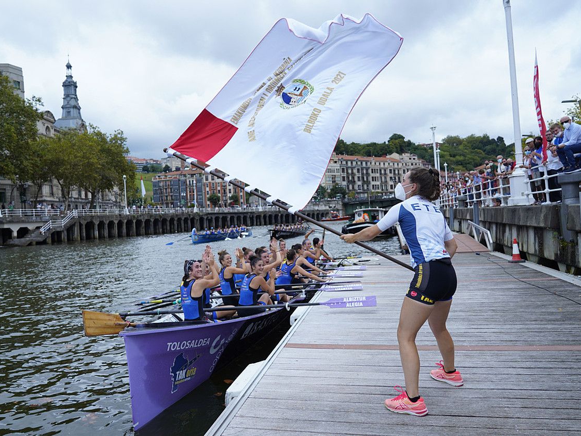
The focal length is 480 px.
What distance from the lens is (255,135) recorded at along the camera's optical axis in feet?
18.6

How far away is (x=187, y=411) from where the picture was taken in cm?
721

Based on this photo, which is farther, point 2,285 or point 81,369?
point 2,285

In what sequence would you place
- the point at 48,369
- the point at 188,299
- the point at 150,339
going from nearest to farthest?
the point at 150,339 → the point at 188,299 → the point at 48,369

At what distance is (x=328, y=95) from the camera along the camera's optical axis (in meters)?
5.76

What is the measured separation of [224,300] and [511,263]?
8.34m

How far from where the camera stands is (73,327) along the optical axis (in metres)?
12.7

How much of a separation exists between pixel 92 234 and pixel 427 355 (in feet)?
209

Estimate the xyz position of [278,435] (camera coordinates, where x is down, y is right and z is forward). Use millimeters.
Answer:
(1778, -103, 3917)

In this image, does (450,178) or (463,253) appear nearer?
(463,253)

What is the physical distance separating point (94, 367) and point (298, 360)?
217 inches

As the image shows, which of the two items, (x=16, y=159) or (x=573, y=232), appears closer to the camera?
(x=573, y=232)

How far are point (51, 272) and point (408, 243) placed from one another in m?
24.8

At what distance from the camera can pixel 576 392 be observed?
4.41 m

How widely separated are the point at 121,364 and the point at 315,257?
763 cm

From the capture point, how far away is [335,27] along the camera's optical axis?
5.75m

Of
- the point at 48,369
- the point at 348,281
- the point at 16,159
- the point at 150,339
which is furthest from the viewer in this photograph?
the point at 16,159

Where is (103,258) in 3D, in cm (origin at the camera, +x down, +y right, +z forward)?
(276, -1296, 3271)

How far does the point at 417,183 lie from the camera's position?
172 inches

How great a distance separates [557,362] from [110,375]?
24.5 feet

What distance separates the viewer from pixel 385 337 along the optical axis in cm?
676

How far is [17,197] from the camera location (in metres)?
70.5

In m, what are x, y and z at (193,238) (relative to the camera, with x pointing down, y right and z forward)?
(2.12, -9.86, 48.49)
